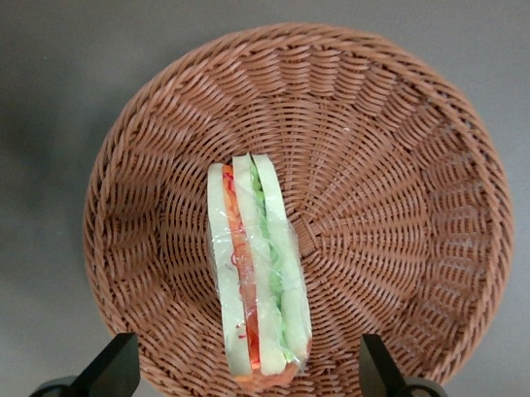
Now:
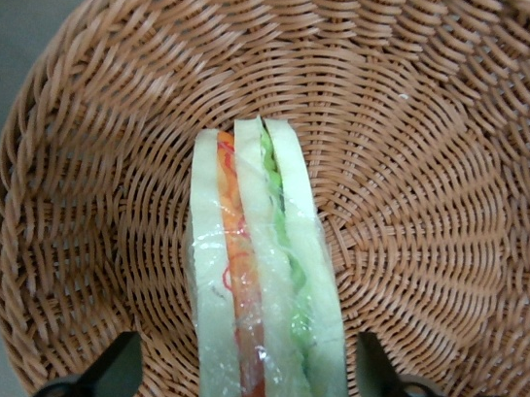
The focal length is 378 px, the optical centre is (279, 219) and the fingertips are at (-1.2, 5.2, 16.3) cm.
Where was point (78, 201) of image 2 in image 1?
[134, 216]
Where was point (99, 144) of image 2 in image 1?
[145, 178]
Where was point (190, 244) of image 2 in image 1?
[210, 240]
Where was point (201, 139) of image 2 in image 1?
[212, 171]
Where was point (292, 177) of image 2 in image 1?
[270, 194]
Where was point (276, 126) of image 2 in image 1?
[260, 160]
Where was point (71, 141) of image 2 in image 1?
[129, 179]
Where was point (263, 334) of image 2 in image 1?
[255, 288]
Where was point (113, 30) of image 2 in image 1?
[152, 111]
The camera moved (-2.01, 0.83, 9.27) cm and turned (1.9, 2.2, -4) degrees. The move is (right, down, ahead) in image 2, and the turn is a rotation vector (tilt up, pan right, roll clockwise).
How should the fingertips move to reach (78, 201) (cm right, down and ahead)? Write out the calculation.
In image 1: (134, 216)
Lens distortion: small
With the camera's turn undone = (134, 216) rotated by (-1.9, -2.2, 4) degrees = (117, 218)
Shift in x = 117 − 78 = 39 px
Pixels from centre = 117 − 279 = -162 px
Depth = (focal length × move right − pixels from centre × move ahead) ÷ shift = (378 × (-2.01) − (-162) × 9.27) ÷ 39 = (-759.78 − (-1501.74)) ÷ 39 = 741.96 ÷ 39 = 19.0 cm
Right of the camera = (x − centre x) × depth ÷ focal length = (78 − 279) × 19.0 ÷ 378 = -10.1 cm
Down from the camera = (y − centre y) × depth ÷ focal length = (201 − 219) × 19.0 ÷ 378 = -0.9 cm
From the fingertips = (right, down, depth) − fingertips = (-10.1, -0.9, 19.0) − (-1.2, 5.2, 16.3) = (-8.9, -6.1, 2.7) cm
Between the fingers? no
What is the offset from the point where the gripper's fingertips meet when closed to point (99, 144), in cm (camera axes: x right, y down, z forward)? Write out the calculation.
In image 1: (145, 178)
Lens distortion: small
With the camera's turn undone = (145, 178) rotated by (-1.9, -2.2, 4) degrees = (132, 180)
Shift in y = 180 − 144 = 36 px
Pixels from centre = 180 − 219 = -39 px
Depth = (focal length × move down − pixels from centre × move ahead) ÷ shift = (378 × 0.83 − (-39) × 9.27) ÷ 36 = (313.74 − (-361.53)) ÷ 36 = 675.27 ÷ 36 = 18.8 cm
Right of the camera = (x − centre x) × depth ÷ focal length = (99 − 279) × 18.8 ÷ 378 = -9.0 cm
Down from the camera = (y − centre y) × depth ÷ focal length = (144 − 219) × 18.8 ÷ 378 = -3.7 cm
From the fingertips = (right, down, depth) − fingertips = (-9.0, -3.7, 18.8) − (-1.2, 5.2, 16.3) = (-7.8, -8.9, 2.5) cm
Between the fingers? no
